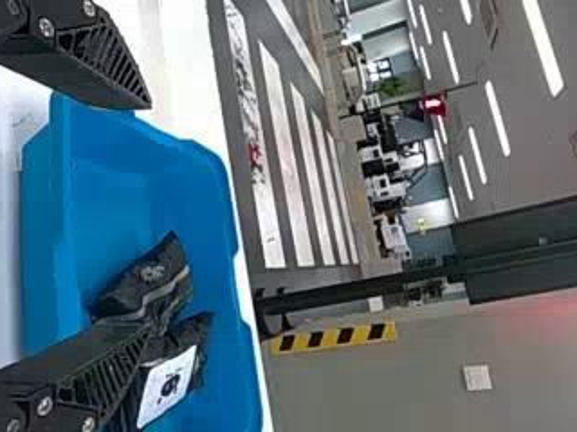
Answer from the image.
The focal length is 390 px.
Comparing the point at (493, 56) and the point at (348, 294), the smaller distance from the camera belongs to the point at (348, 294).
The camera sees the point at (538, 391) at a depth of 2.00 m.
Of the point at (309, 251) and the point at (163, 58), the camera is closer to the point at (163, 58).
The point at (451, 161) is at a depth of 9.84 m.
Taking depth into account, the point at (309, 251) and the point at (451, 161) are 7.36 m apart.
